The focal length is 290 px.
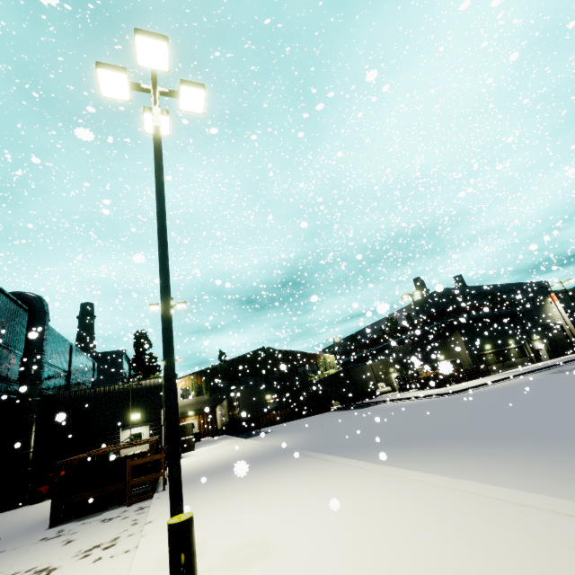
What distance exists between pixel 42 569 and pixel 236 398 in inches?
777

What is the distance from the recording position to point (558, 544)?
9.71 feet

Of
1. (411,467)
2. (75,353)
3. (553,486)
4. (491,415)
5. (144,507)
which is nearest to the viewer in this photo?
(553,486)

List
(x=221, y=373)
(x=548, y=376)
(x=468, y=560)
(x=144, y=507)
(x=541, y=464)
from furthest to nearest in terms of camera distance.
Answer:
(x=221, y=373)
(x=548, y=376)
(x=144, y=507)
(x=541, y=464)
(x=468, y=560)

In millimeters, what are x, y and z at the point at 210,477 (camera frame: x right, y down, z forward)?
(-2703, 6687, 10117)

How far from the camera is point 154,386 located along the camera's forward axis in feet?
60.9

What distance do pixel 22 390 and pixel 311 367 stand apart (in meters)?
40.4

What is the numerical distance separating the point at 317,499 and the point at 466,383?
28.5 m

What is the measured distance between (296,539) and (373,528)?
1153 millimetres

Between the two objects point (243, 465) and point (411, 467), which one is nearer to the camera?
point (243, 465)

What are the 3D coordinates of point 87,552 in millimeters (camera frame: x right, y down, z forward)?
(-4177, 5548, 6008)

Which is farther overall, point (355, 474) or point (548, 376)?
point (548, 376)

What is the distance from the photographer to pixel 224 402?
31250 millimetres

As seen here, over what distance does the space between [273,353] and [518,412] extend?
3473 cm

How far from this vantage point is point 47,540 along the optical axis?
24.6 feet

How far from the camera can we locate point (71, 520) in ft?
29.6

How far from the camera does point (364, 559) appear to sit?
3.43 meters

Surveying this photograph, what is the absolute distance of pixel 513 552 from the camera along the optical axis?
2963 millimetres

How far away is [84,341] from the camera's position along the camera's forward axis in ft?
179

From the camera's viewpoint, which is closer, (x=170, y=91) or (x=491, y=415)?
(x=170, y=91)

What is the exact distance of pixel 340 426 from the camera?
736 inches

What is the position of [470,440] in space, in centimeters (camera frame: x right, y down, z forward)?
(548, 459, 861)

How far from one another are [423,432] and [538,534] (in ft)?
29.1
